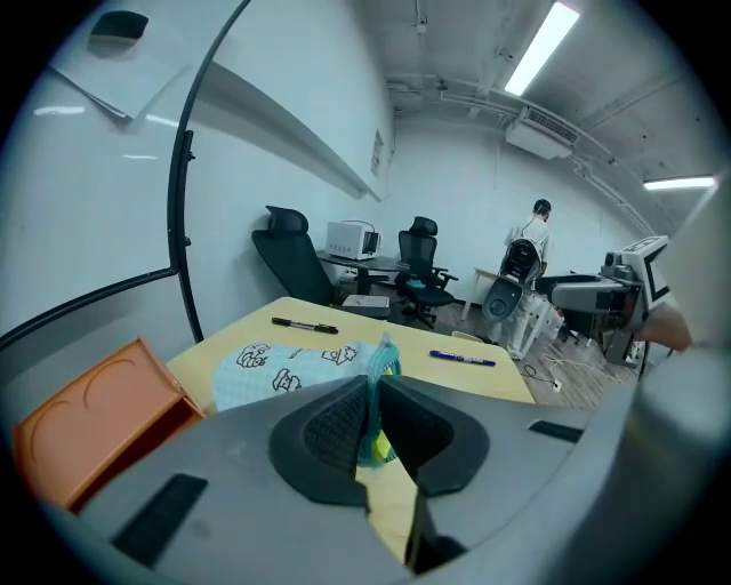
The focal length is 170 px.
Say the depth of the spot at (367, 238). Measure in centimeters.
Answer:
I'd say 120.3 centimeters.
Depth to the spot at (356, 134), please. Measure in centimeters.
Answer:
It's about 119.2 centimeters away.
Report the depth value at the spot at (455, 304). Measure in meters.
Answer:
Roughly 2.669 meters from the viewpoint.
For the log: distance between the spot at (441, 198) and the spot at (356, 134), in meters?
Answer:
Straight line: 1.751 meters.
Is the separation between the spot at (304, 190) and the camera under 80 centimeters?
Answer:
no
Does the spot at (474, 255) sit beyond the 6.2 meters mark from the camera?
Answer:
no
